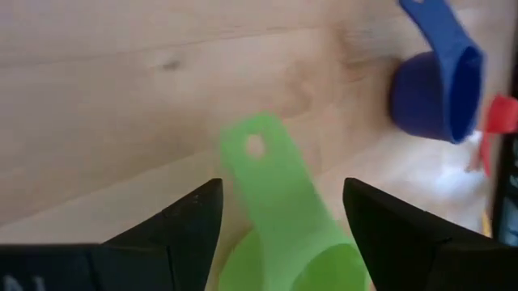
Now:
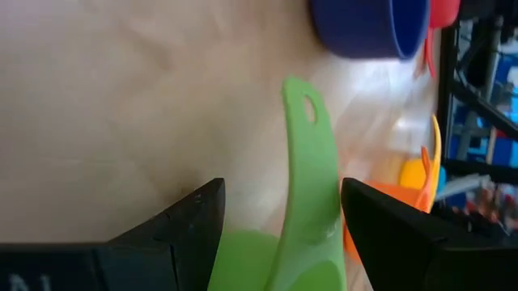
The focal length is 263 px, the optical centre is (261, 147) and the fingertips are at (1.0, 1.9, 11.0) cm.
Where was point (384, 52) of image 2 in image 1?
[438, 133]
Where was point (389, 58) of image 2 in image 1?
[442, 140]
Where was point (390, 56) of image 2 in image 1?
[443, 138]
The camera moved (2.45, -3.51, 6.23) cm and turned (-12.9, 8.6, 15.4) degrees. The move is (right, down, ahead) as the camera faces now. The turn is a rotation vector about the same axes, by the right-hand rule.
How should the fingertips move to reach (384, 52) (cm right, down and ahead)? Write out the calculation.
Match in image 1: (438, 133)
Lens distortion: small
With the camera's turn undone = (438, 133) rotated by (12.9, -8.6, -15.4) degrees = (376, 35)
Parallax in y = 35 - 52 = -17 px
Pixels from centre = 35 - 147 = -112 px
Depth = (focal length * move down - pixels from centre * move ahead) / parallax = (263 * (-3.51) - (-112) * 6.23) / (-17) = (-923.13 - (-697.76)) / (-17) = -225.37 / (-17) = 13.3 cm
Right of the camera: about 6.3 cm
Down from the camera: about -4.9 cm
From the fingertips = (right, down, depth) - fingertips = (6.3, -4.9, 13.3) - (1.0, 1.9, 11.0) = (5.3, -6.8, 2.3) cm
Is that point where the fingertips would close? no
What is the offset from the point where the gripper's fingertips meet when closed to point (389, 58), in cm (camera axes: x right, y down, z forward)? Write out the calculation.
Match in image 1: (442, 140)
Lens distortion: small
With the camera's turn undone = (442, 140) rotated by (12.9, -8.6, -15.4) degrees = (381, 41)
Parallax in y = 41 - 58 = -17 px
Pixels from centre = 41 - 147 = -106 px
Depth = (focal length * move down - pixels from centre * move ahead) / parallax = (263 * (-3.51) - (-106) * 6.23) / (-17) = (-923.13 - (-660.38)) / (-17) = -262.75 / (-17) = 15.5 cm
Right of the camera: about 7.7 cm
Down from the camera: about -5.3 cm
From the fingertips = (right, down, depth) - fingertips = (7.7, -5.3, 15.5) - (1.0, 1.9, 11.0) = (6.7, -7.2, 4.5) cm
Is that point where the fingertips would close? no
